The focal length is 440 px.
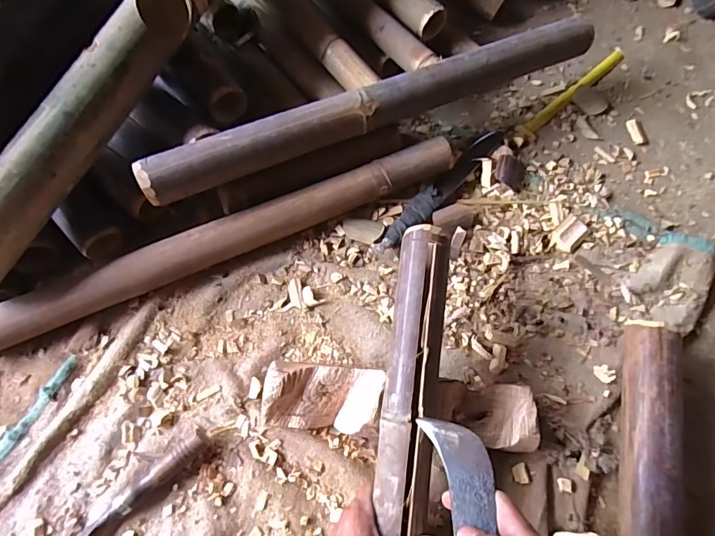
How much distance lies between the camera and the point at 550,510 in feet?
1.60

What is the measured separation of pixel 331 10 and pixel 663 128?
1.857 feet

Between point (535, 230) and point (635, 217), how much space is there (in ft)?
0.50

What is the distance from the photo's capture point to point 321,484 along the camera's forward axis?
1.639 ft

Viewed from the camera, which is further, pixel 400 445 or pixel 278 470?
pixel 278 470

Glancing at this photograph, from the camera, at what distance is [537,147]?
0.69 m

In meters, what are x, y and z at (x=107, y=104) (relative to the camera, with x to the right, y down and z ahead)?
(-0.287, -0.187, 0.507)

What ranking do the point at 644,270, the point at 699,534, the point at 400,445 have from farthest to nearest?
the point at 644,270 > the point at 699,534 > the point at 400,445

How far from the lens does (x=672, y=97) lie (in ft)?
2.39

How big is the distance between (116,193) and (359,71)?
37.0 centimetres

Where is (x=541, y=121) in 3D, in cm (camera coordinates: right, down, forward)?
(29.4, -23.4, 70.6)

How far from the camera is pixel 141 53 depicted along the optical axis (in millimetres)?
516

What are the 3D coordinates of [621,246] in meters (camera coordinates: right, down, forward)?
(0.367, -0.030, 0.615)

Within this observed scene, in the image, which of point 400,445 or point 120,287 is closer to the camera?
point 400,445

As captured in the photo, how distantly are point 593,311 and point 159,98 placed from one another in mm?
659

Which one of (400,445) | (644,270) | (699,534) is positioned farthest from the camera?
(644,270)

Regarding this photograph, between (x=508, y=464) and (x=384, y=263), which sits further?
(x=384, y=263)

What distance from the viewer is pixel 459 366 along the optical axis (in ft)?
1.80

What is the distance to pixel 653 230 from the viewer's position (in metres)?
0.62

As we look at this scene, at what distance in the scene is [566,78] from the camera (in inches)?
29.07

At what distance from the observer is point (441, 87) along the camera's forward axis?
588 millimetres

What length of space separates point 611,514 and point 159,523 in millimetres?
496

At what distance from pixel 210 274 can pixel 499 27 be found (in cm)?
65.7
